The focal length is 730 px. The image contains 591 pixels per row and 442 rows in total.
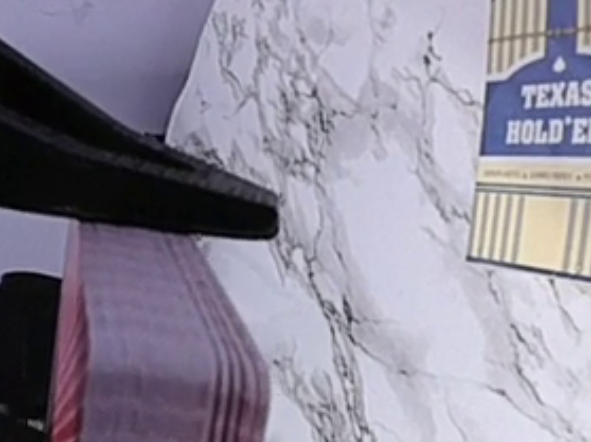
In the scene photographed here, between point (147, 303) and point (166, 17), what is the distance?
0.51 metres

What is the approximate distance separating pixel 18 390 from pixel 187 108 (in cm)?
24.1

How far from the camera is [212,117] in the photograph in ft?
1.58

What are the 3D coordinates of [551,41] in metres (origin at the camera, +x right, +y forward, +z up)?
(0.078, 0.205, 0.052)

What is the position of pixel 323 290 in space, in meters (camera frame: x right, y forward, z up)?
(0.013, 0.341, -0.033)

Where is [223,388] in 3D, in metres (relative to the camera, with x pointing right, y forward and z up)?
(-0.006, 0.065, -0.015)

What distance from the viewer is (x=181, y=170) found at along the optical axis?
111 mm

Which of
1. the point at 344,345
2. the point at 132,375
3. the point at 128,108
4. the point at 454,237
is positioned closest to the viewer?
the point at 132,375

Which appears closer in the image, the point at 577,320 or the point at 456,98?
the point at 577,320

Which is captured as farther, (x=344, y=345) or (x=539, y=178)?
(x=344, y=345)

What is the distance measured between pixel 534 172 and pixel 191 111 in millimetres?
350

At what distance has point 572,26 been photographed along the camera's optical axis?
198 millimetres

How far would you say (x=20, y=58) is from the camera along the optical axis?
133mm

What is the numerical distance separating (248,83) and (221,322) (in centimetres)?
37.7

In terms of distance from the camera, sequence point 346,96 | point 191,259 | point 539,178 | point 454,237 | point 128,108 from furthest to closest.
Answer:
1. point 128,108
2. point 346,96
3. point 454,237
4. point 539,178
5. point 191,259

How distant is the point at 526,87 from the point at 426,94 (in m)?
0.08

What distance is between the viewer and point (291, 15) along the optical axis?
1.304 ft

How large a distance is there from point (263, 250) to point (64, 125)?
0.896 ft

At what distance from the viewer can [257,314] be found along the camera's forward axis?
39.7cm

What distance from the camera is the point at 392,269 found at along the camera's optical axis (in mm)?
296

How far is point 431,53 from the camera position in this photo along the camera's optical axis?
11.32 inches

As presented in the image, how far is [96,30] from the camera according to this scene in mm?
540

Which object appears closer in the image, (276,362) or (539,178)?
(539,178)
